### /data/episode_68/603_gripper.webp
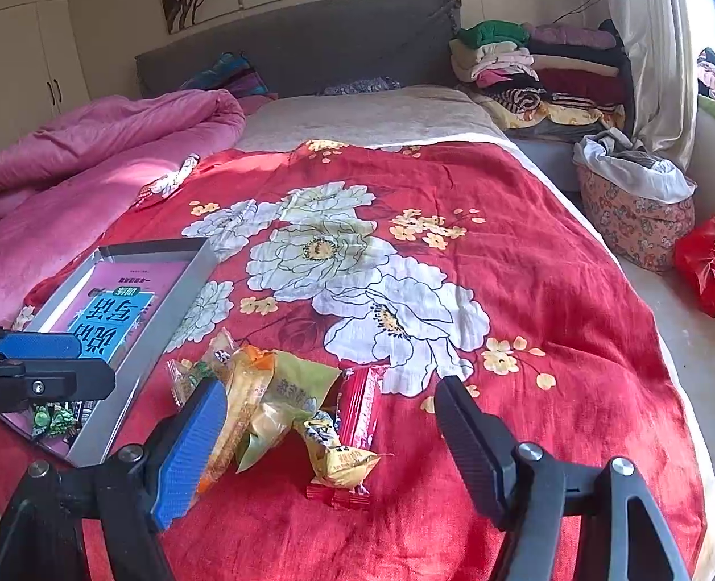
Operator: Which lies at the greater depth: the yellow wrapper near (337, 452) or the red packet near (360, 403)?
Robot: The red packet is the more distant one.
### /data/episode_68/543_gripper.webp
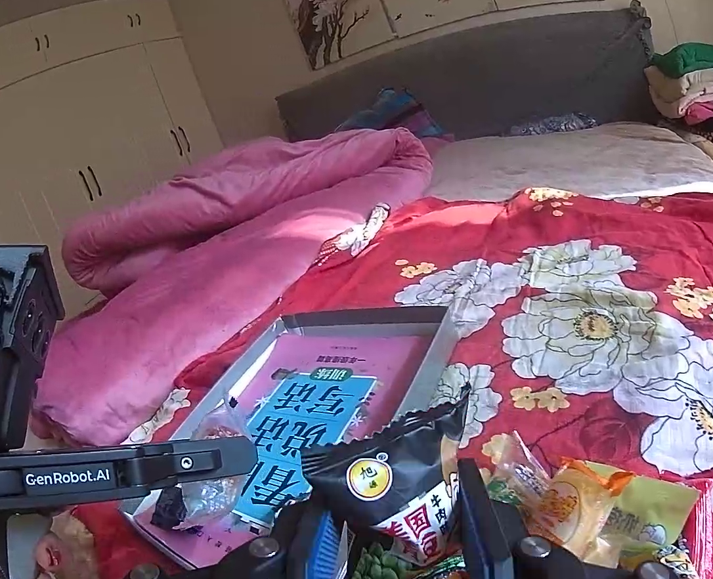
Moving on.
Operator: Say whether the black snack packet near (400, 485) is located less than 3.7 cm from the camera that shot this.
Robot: nope
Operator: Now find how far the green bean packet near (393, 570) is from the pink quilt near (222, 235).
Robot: 81.5 cm or so.
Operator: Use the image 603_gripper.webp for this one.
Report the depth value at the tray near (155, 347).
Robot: That's 28.9 cm.
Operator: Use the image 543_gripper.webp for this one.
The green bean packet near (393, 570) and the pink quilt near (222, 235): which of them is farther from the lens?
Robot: My answer is the pink quilt.
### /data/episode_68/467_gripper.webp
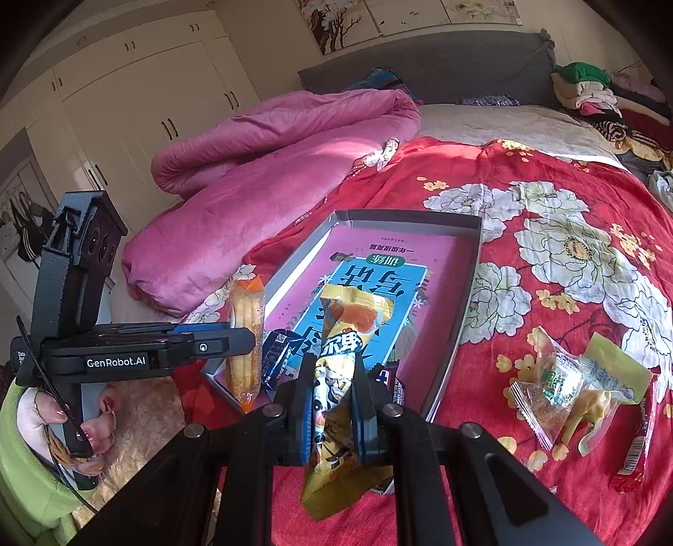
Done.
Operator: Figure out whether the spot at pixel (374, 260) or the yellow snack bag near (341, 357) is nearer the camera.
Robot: Pretty sure it's the yellow snack bag near (341, 357).
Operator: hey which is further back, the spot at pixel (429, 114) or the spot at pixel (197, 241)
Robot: The spot at pixel (429, 114) is the more distant one.
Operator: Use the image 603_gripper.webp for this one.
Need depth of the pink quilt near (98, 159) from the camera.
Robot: I'd estimate 67.6 cm.
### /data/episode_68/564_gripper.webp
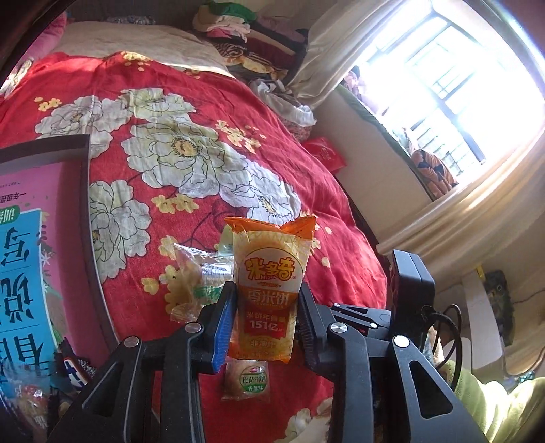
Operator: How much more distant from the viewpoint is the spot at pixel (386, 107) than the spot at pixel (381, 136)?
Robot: 34.1 cm more distance.
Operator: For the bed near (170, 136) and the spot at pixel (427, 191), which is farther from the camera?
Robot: My answer is the spot at pixel (427, 191).
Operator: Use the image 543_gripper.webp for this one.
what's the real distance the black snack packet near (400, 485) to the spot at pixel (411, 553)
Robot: Around 2.0 cm.
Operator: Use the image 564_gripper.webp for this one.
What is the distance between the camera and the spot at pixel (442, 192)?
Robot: Maybe 104.0 cm.
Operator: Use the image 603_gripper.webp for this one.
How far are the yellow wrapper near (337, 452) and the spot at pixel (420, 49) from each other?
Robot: Just about 207.5 cm.
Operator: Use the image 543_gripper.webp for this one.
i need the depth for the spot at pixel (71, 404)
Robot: Depth: 41.1 cm.
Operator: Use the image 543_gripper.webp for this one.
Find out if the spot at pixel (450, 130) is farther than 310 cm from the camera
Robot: nope
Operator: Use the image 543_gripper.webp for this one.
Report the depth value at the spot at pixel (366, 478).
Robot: The depth is 8.6 cm.
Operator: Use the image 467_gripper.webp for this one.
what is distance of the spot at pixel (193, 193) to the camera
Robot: That's 76.5 cm.
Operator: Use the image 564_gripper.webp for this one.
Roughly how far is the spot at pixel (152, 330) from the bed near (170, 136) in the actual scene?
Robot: Around 24.5 cm, point to point.
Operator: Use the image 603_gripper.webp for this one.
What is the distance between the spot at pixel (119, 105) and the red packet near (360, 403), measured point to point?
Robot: Looks like 110.9 cm.
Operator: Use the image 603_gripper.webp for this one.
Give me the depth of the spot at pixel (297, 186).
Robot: I'd estimate 56.2 cm.
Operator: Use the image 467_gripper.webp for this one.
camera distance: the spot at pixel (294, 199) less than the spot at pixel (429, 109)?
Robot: yep
